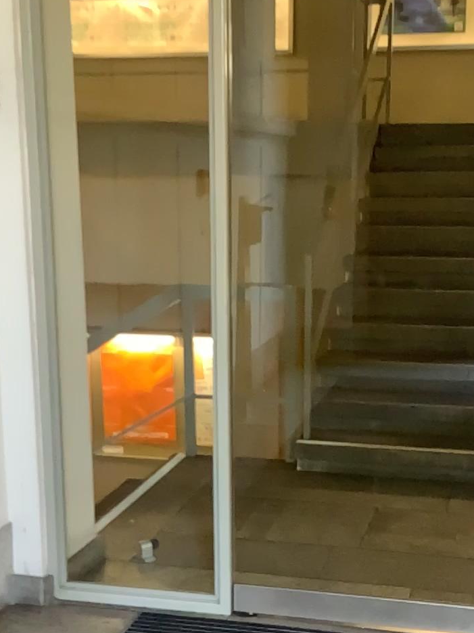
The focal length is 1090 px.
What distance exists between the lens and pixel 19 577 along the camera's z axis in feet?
12.5

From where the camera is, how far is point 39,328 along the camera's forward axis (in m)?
3.78

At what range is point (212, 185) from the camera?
347 cm

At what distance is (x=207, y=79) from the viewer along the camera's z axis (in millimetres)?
3457

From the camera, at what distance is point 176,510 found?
486 cm

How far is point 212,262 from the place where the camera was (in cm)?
351

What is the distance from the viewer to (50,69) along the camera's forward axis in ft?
12.4

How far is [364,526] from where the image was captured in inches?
182
